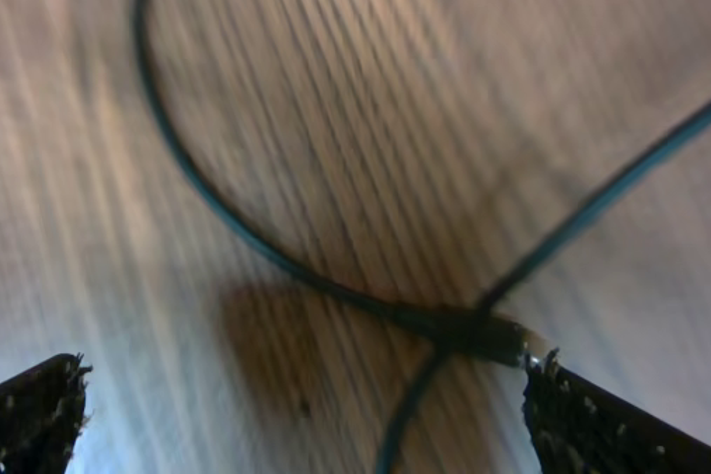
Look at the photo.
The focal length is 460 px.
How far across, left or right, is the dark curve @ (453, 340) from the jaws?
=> right by 41 millimeters
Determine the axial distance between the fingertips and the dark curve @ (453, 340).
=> 29 millimeters
